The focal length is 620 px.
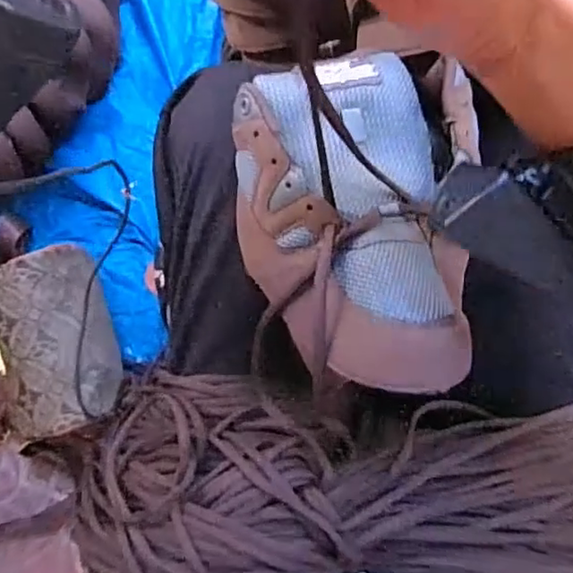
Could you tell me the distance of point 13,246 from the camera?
0.806 metres

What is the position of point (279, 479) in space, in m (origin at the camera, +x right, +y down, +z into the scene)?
(-0.004, 0.112, 0.366)

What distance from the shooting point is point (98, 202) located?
0.834m

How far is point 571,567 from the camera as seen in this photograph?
37.5 cm

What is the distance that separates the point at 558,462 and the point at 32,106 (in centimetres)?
65.8

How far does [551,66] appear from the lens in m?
0.197

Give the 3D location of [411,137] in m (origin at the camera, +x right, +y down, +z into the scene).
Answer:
(0.069, -0.082, 0.338)

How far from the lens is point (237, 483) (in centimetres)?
36.7

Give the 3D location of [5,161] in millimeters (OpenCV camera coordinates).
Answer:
(-337, -151, 760)

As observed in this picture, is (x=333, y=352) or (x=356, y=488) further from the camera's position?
(x=356, y=488)

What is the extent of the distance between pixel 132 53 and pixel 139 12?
0.052 meters

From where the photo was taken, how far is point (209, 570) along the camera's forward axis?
346 mm

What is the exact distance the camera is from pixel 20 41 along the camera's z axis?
707mm

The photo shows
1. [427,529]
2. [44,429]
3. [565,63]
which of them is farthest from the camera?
[44,429]

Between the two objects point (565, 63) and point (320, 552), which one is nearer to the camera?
point (565, 63)

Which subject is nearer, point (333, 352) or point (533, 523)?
point (333, 352)

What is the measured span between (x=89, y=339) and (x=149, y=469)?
35.5cm

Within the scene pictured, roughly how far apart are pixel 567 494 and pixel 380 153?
0.242 meters

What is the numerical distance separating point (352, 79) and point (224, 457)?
0.763ft

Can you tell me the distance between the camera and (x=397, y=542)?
1.169 ft

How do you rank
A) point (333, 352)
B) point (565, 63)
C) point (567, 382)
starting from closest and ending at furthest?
point (565, 63) < point (333, 352) < point (567, 382)

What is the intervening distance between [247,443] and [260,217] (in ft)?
0.478

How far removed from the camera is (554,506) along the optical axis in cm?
38.2
